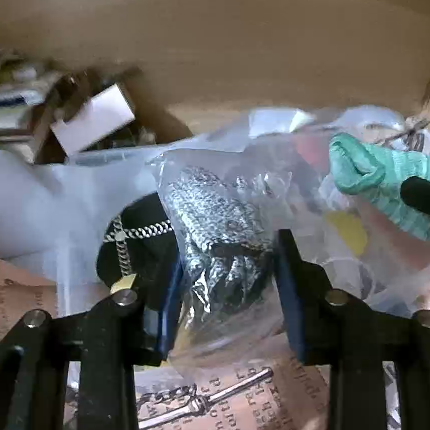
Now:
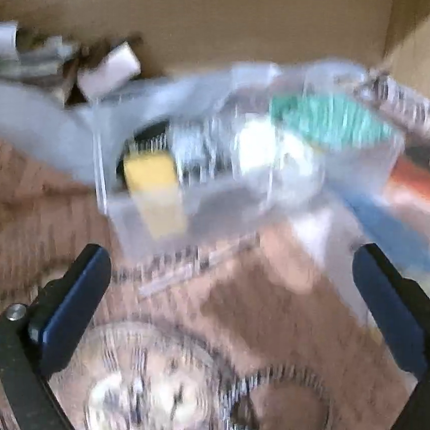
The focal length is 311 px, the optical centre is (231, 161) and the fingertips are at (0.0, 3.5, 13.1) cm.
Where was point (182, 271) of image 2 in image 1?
[176, 412]
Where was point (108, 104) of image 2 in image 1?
[89, 165]
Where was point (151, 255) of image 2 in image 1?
[140, 390]
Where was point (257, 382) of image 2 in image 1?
out of view
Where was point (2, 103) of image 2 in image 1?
out of view
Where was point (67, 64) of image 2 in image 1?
[38, 109]
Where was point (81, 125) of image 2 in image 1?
[54, 190]
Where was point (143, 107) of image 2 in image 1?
[134, 170]
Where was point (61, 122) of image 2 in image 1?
[27, 189]
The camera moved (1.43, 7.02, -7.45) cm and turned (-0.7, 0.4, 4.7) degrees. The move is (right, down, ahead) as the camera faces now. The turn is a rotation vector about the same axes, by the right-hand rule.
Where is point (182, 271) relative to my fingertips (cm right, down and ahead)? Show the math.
Match in image 1: (176, 412)
Lens distortion: too large to triangulate
Depth ≈ 21.8 cm
Right of the camera ≈ -3.7 cm
Down from the camera ≈ 8.1 cm
Offset = (right, down, depth) - fingertips = (-3.7, 8.1, 21.8) - (0.0, 3.5, 13.1) = (-3.7, 4.6, 8.7) cm
Between the fingers? no
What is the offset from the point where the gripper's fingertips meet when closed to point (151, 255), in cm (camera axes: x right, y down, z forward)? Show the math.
Match in image 1: (140, 390)
Lens distortion: too large to triangulate
Depth ≈ 22.0 cm
Right of the camera ≈ -6.0 cm
Down from the camera ≈ 7.0 cm
Offset = (right, down, depth) - fingertips = (-6.0, 7.0, 22.0) - (0.0, 3.5, 13.1) = (-6.0, 3.5, 8.9) cm
Between the fingers? no
